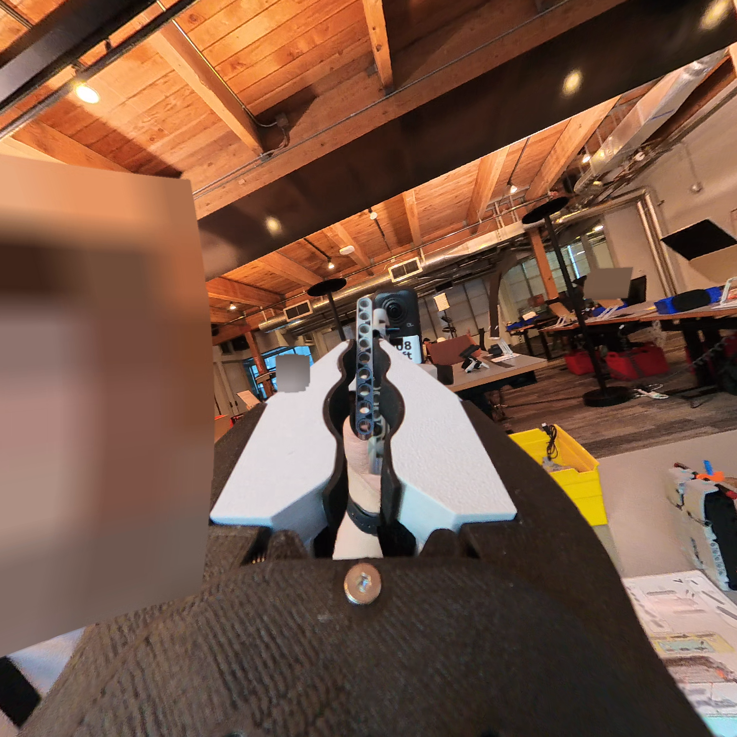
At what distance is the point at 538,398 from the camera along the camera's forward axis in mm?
3767

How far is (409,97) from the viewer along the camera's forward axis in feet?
8.558

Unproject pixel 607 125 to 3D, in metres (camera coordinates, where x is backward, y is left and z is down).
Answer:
(-4.628, -3.570, -3.639)

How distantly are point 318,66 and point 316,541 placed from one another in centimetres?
346.9

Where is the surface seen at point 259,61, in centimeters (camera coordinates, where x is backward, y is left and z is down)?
(-231.6, 81.5, -230.1)

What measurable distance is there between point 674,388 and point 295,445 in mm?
3783

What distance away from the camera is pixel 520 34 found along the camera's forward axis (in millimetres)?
2399

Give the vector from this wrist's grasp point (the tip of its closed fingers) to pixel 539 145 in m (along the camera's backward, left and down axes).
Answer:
(-4.668, -2.674, -3.467)

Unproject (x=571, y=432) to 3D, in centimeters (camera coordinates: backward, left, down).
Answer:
(-255.0, -167.3, 53.0)

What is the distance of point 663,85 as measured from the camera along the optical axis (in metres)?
3.152

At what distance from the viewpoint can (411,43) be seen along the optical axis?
2.544 meters

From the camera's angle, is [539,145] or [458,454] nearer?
[458,454]

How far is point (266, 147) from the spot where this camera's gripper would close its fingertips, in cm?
354.5

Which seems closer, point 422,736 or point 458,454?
point 422,736

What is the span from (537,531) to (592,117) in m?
5.748

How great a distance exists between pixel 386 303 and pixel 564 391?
13.550ft

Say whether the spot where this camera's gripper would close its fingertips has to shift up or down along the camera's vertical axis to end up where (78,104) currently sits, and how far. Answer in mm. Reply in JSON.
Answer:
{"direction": "up", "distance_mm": 1869}

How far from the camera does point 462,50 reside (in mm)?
2492

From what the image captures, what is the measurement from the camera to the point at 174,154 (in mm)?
2866

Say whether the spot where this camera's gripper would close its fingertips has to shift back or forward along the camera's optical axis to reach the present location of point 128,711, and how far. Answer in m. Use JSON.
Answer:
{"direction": "back", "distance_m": 0.115}

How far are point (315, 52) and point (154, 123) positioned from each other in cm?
141.2

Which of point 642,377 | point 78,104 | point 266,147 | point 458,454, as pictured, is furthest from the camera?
point 642,377

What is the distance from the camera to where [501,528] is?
62 mm

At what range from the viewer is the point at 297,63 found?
2425 mm

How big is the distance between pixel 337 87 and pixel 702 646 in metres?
3.699

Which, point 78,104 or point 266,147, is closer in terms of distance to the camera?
point 78,104

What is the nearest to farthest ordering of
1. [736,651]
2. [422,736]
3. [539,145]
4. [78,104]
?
1. [422,736]
2. [736,651]
3. [78,104]
4. [539,145]
